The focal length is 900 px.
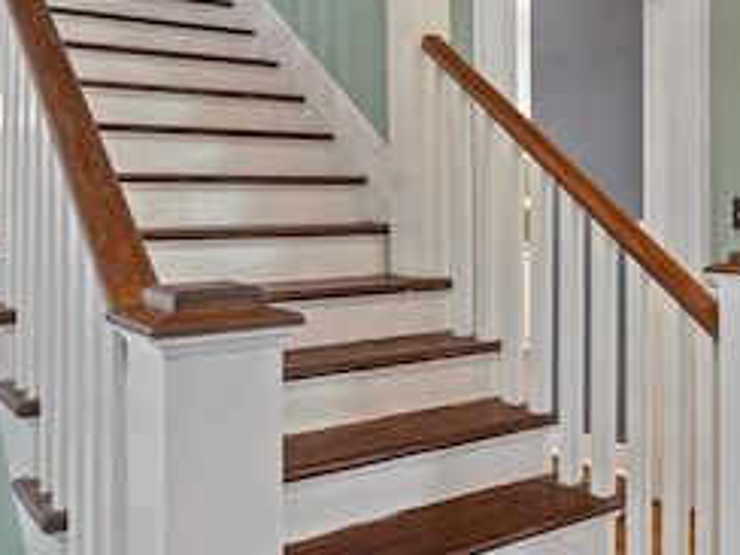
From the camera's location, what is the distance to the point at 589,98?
4298 mm

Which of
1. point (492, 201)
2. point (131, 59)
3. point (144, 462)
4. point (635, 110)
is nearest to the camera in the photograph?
point (144, 462)

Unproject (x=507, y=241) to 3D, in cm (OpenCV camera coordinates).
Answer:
(39, -10, 244)

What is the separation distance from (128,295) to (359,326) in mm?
1270

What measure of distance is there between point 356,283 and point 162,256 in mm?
524

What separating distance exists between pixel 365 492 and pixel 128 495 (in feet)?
2.79

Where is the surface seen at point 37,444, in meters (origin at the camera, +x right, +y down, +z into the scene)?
(-0.67, 0.33, 2.01)

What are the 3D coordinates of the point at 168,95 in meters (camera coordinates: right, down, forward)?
(-0.66, -0.62, 3.10)

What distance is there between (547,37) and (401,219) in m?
2.31

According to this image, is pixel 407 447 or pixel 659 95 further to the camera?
pixel 659 95

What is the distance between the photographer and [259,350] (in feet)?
3.92

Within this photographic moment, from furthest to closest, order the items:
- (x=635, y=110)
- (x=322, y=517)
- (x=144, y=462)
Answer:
(x=635, y=110) → (x=322, y=517) → (x=144, y=462)

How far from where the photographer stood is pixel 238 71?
11.0 feet

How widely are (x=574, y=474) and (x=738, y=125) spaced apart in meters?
1.69

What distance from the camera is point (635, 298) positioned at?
203 centimetres

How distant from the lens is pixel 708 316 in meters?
1.76

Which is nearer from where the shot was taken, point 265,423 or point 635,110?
point 265,423

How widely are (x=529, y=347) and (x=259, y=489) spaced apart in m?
1.42

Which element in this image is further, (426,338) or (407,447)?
(426,338)

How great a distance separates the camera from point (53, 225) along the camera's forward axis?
173 cm

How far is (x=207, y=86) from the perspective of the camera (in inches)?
127

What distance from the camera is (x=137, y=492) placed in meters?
1.23

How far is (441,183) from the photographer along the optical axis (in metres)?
2.65
